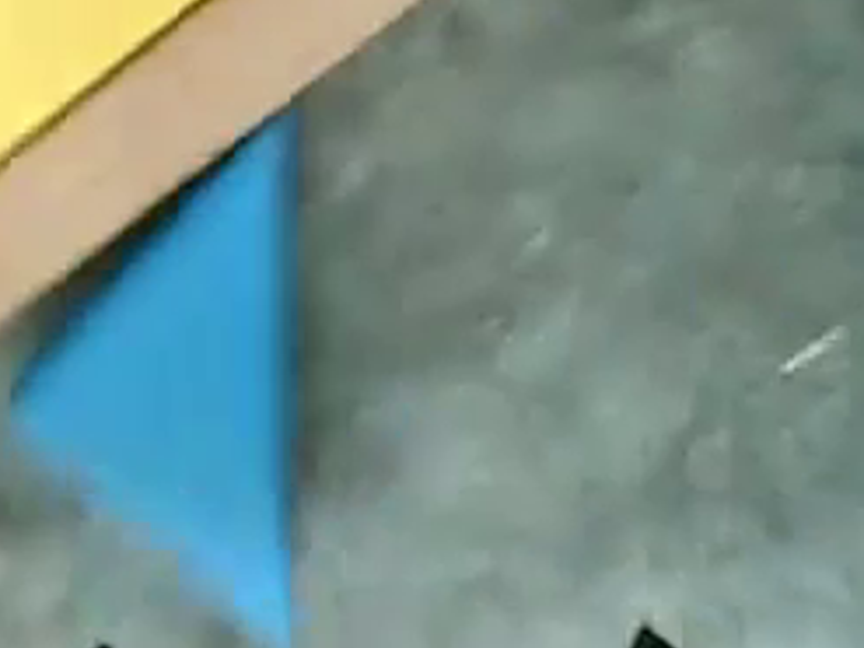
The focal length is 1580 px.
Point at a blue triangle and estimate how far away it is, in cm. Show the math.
Pixel: (190, 373)
Edge pixels: (19, 372), (299, 380)
Apparent span = sqrt((299 - 19)^2 + (380 - 372)^2) = 280 px
Physical span: about 2.4 cm
Depth = focal length * physical span / apparent span = 1580 * 2.4 / 280 = 13.5 cm
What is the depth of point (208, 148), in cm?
13.0
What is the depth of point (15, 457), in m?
0.149
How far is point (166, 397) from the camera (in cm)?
13.5
